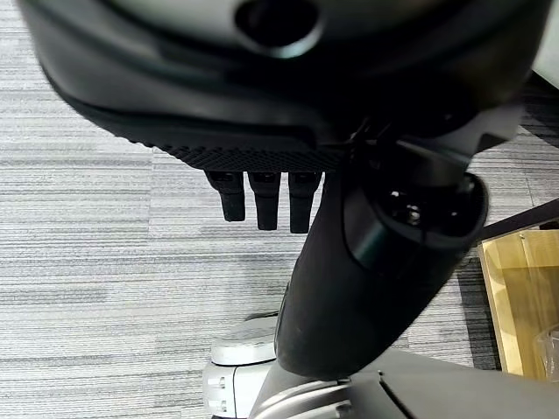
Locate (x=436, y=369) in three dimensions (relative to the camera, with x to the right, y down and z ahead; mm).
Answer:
(57, 58, 91)

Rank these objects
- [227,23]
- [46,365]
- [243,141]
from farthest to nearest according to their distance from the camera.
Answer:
[46,365] > [243,141] > [227,23]

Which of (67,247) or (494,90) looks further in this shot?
(67,247)

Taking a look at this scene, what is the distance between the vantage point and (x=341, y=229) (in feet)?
0.183

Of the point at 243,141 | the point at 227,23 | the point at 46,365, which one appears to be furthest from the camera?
the point at 46,365

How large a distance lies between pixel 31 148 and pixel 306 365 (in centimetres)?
65.8

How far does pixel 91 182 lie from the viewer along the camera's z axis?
513 mm

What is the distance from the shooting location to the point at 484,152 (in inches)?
24.01

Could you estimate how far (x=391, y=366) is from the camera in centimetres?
9.6

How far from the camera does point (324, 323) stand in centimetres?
7.0

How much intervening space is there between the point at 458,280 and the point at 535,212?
223 mm

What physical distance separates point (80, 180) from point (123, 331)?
0.941ft

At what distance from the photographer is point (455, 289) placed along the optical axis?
52.7cm

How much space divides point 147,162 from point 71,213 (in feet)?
0.523

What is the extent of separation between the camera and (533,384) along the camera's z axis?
0.083 metres

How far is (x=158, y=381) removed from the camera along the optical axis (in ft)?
1.456

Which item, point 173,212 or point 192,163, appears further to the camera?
point 173,212

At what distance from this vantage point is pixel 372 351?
69mm

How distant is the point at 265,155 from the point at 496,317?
569 millimetres

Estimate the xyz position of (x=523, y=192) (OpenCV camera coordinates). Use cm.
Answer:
(56.9, -3.9, 59.2)

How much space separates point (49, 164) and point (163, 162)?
200mm

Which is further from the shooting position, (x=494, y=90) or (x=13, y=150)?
(x=13, y=150)

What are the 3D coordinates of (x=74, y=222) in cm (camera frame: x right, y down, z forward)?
(-36.6, 2.4, 49.5)
